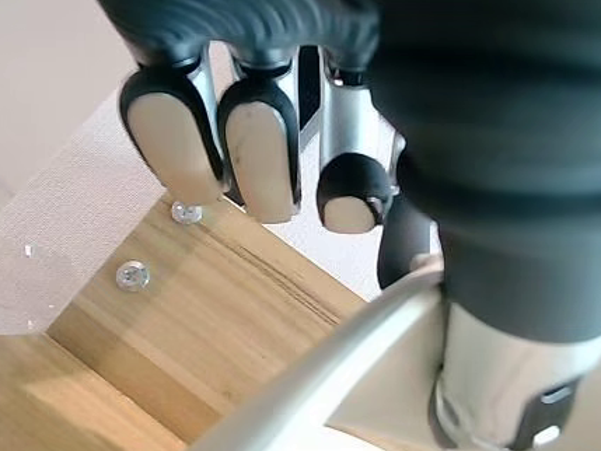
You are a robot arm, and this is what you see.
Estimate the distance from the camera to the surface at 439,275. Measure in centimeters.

7.7 centimeters.

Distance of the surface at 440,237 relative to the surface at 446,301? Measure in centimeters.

1.3 centimeters.

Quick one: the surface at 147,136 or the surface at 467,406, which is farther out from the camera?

The surface at 147,136.

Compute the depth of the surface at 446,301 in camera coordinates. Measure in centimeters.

7.4 centimeters.

